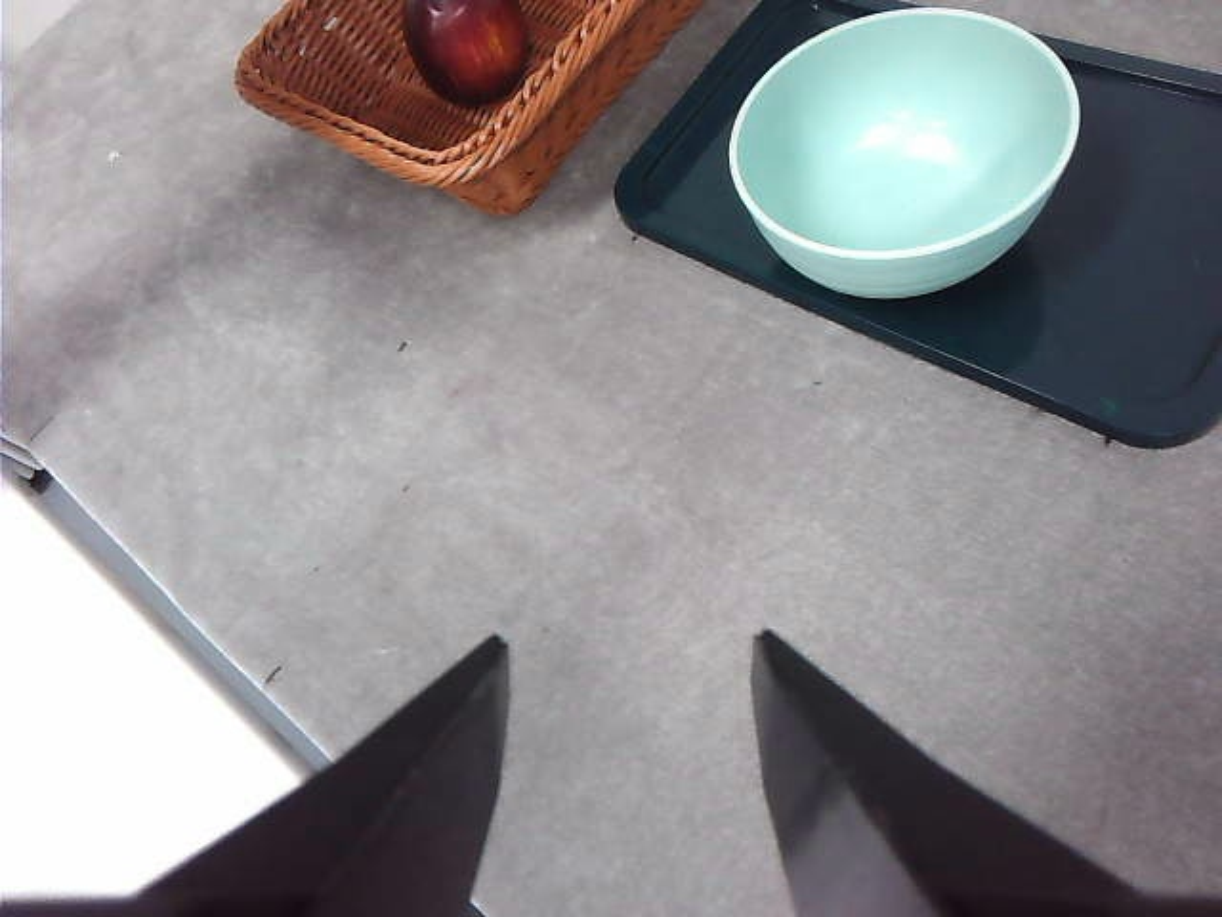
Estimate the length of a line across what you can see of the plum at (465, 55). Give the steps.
Actual size ≈ 6.1 cm
Edges: (409, 55), (531, 55)
Size in the image = 531 - 409 = 122 px
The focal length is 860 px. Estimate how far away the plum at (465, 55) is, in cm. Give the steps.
Distance from the camera = focal length × actual size / size in the image = 860 × 6.1 / 122 = 43.0 cm
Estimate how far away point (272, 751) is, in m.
0.342
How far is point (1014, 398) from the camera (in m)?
0.318
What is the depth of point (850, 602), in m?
0.302
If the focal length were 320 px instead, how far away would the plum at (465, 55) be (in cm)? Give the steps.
Distance from the camera = focal length × actual size / size in the image = 320 × 6.1 / 122 = 16.0 cm
